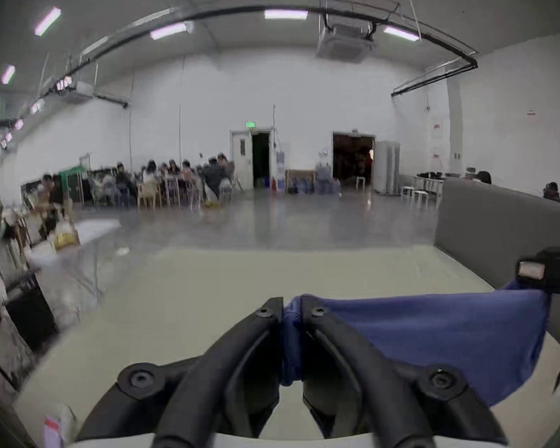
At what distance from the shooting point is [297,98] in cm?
592.1

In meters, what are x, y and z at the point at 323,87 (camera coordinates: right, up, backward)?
(1.458, 4.682, -5.764)

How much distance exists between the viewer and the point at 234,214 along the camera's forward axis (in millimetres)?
4090

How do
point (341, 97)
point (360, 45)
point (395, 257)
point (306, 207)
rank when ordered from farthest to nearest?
point (341, 97) → point (306, 207) → point (360, 45) → point (395, 257)

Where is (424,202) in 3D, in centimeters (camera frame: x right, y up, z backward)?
(435.6, 57.7, -505.2)

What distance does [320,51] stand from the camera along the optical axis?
293.1 centimetres

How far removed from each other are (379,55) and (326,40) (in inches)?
190.46

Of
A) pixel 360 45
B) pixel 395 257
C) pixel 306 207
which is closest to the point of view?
pixel 395 257

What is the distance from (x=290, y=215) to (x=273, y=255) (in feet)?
9.533

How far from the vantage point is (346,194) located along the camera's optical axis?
20.429 ft

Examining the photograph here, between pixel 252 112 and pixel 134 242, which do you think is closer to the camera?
pixel 134 242

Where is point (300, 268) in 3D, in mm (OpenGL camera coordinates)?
(111, -240, -1072)

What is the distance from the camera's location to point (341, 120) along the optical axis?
613.2 cm

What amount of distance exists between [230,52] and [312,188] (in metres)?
5.789

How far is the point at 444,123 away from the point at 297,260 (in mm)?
7951

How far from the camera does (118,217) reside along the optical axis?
3836mm

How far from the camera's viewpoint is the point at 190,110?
5.983m

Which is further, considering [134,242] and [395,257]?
[134,242]

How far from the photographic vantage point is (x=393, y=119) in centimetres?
602.4

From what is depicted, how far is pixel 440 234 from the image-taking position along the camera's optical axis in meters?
1.111

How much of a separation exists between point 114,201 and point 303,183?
600.3 cm

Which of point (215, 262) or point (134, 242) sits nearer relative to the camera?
point (215, 262)

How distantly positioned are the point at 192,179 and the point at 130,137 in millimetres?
4581
